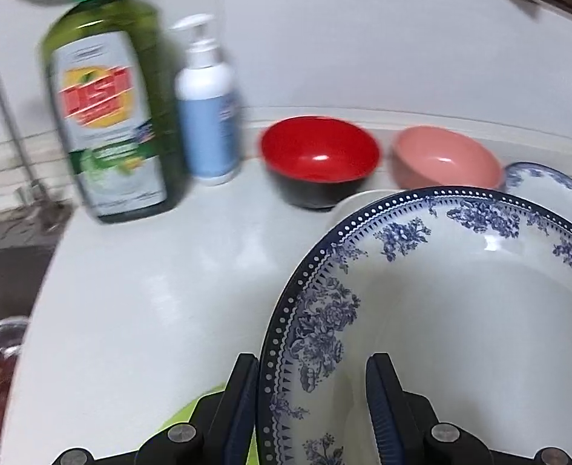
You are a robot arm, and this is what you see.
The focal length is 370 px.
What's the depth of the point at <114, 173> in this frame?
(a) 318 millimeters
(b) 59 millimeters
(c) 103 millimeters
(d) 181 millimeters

(a)

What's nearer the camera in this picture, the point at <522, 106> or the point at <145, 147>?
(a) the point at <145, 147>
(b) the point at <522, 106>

(a)

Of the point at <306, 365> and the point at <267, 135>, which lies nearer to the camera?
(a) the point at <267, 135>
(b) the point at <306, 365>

(b)

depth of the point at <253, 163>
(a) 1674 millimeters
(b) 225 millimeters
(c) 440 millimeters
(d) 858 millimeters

(c)

